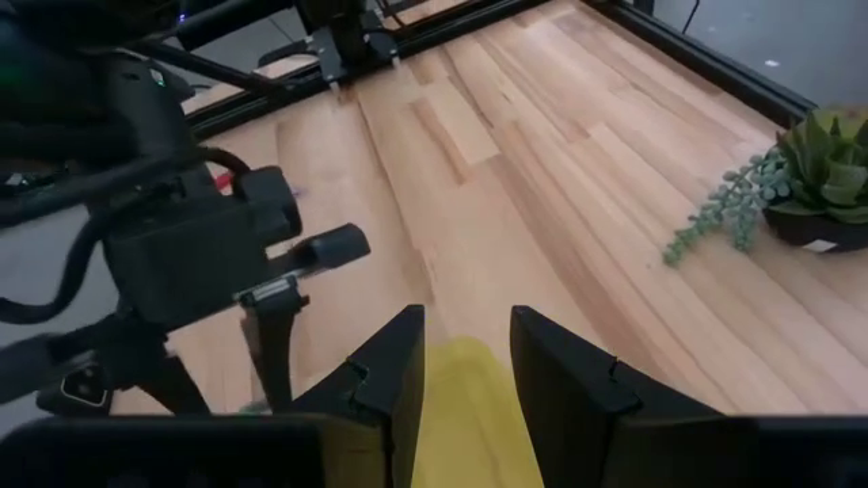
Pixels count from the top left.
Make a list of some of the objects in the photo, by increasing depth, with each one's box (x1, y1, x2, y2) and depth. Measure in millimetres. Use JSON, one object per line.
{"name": "green potted succulent", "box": [663, 110, 868, 266], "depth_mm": 301}
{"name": "yellow cloth", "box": [412, 338, 542, 488], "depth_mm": 327}

